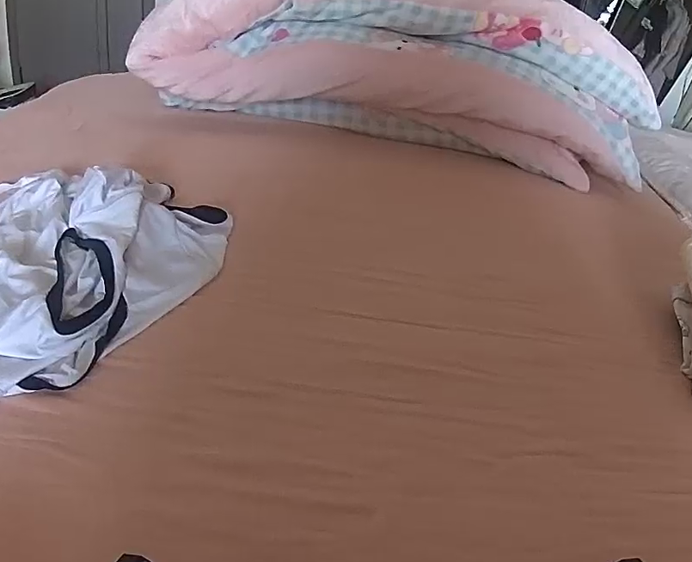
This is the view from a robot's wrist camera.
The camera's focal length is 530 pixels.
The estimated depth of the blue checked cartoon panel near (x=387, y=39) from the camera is 32.7 inches.
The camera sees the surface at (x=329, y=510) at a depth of 12.8 inches.
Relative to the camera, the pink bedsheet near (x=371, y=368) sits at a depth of 17.3 inches.
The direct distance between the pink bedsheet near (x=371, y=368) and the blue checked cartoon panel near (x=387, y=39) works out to 24.6 inches.
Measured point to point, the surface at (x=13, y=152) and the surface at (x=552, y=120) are 37.7 inches apart.
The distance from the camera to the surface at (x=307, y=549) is 11.8 inches.
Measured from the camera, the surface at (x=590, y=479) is 14.1 inches away.
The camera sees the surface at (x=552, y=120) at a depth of 32.7 inches.
